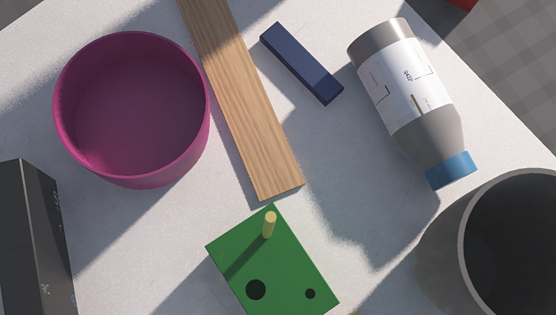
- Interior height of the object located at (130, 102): 39 millimetres
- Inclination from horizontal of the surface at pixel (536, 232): 85 deg
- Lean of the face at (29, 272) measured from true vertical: 90 deg
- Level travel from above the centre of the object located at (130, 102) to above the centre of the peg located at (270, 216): 108 millimetres
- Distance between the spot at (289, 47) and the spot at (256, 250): 144 millimetres
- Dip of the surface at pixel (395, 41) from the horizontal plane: 3 deg
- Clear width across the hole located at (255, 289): 11 millimetres
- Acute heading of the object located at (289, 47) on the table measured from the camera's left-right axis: 47 deg
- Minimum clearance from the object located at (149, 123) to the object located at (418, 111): 94 millimetres
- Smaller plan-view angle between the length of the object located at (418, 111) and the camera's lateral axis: 64 deg
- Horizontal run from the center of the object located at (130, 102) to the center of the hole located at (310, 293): 148 millimetres
